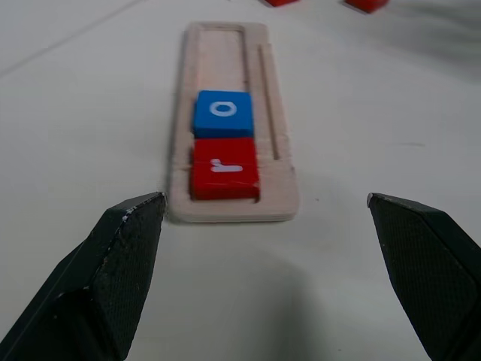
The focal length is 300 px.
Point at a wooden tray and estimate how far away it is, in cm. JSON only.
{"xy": [229, 56], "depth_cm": 20.8}
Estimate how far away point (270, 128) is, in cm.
16.6
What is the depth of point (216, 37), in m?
0.221
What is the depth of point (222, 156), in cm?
14.2
